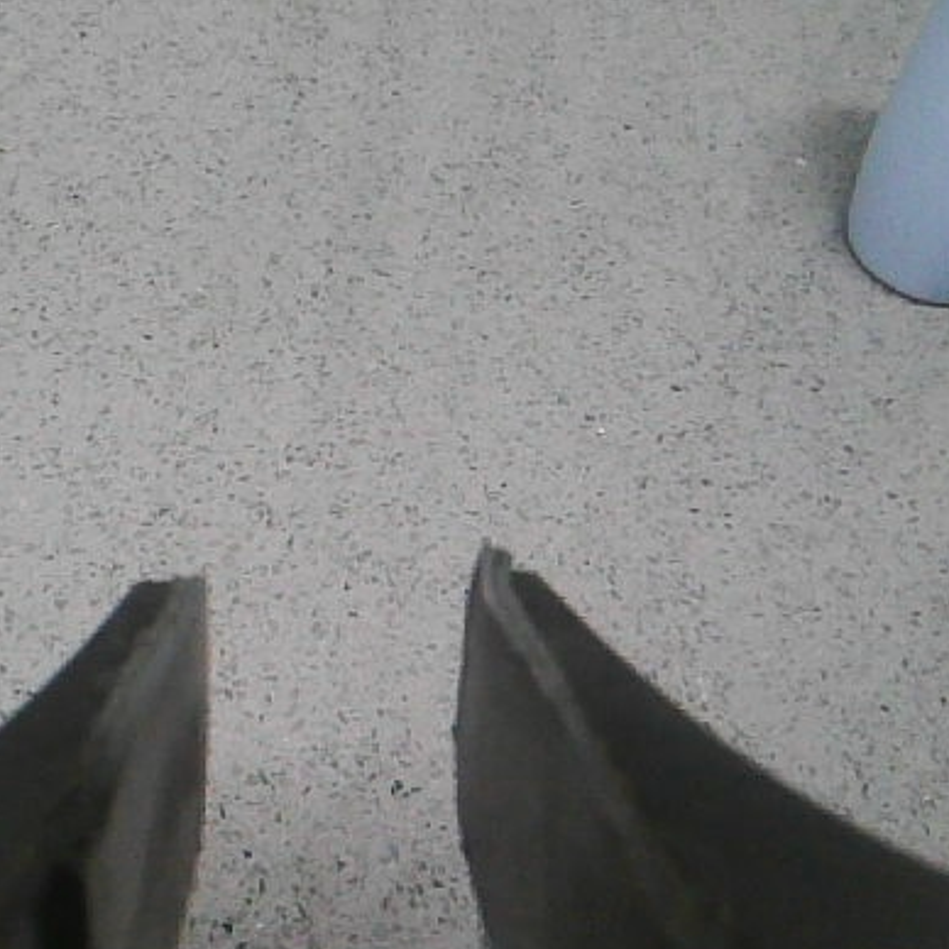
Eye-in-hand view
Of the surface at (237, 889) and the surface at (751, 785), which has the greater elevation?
surface at (751, 785)
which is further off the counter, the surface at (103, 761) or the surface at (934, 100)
surface at (103, 761)
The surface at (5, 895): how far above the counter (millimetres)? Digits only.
224
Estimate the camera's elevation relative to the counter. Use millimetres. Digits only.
294
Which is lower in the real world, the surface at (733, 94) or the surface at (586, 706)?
surface at (733, 94)
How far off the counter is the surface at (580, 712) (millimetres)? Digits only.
212
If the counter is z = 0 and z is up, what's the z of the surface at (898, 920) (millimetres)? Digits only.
230
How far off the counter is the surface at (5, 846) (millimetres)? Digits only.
220
